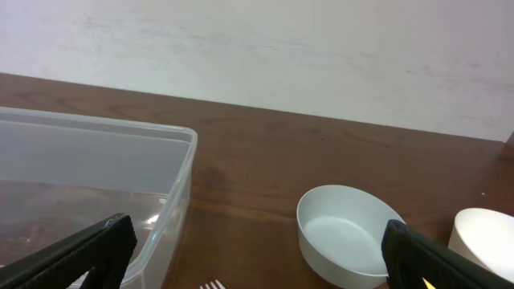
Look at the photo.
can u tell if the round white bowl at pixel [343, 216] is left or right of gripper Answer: Right
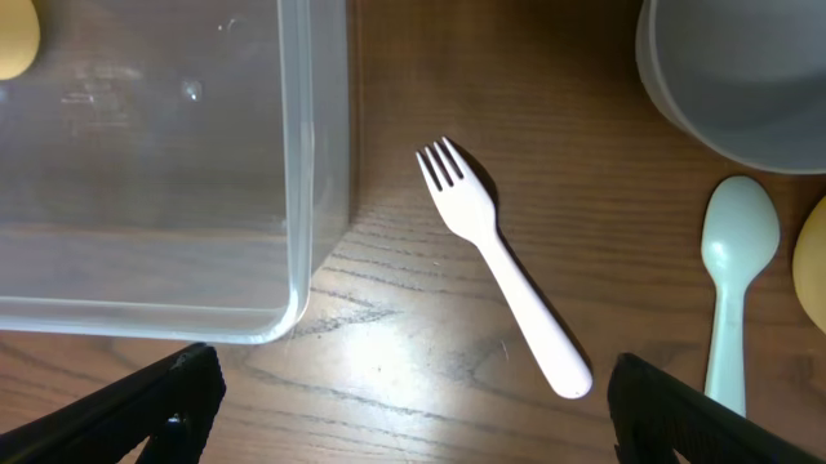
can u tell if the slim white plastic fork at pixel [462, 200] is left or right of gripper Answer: Right
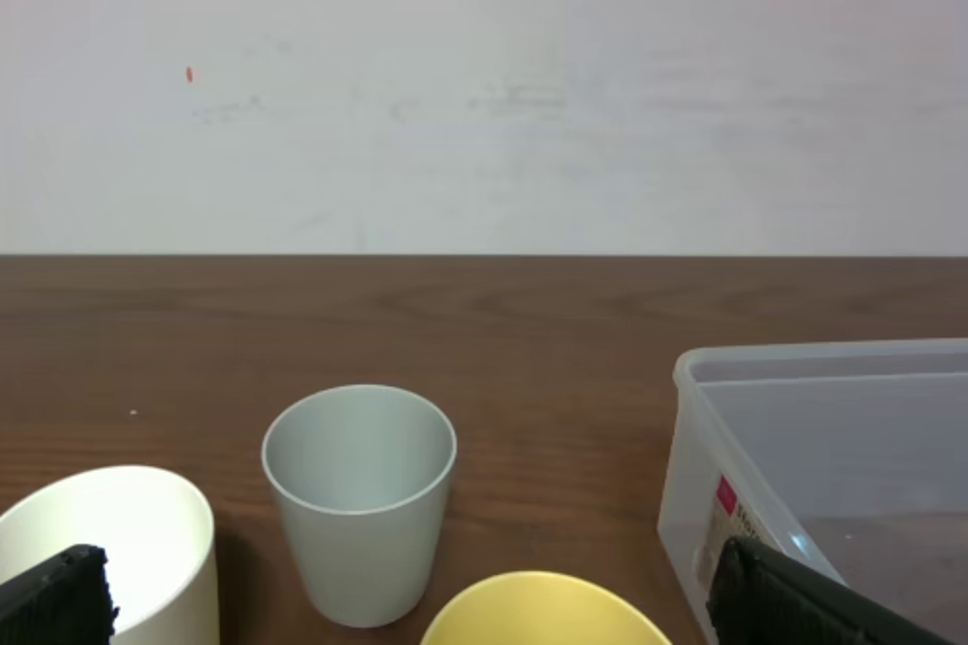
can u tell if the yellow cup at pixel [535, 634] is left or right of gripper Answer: Right
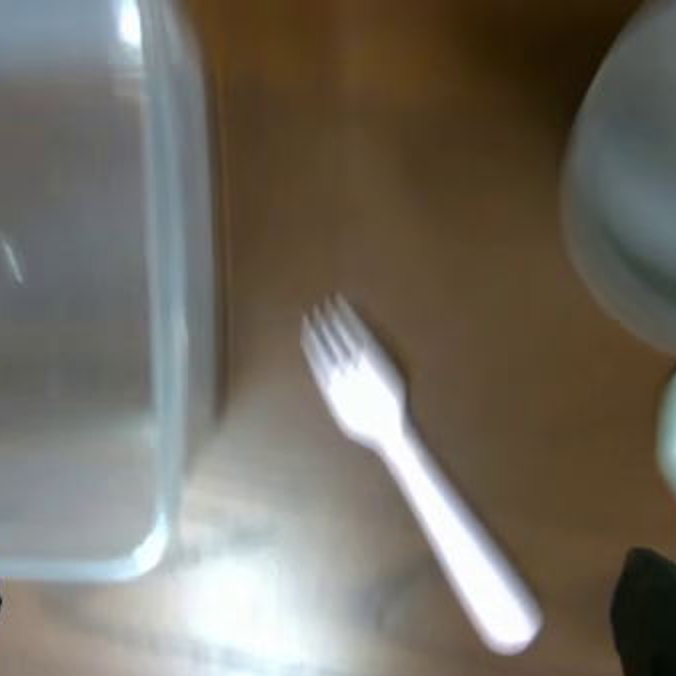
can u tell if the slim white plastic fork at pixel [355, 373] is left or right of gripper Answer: Right
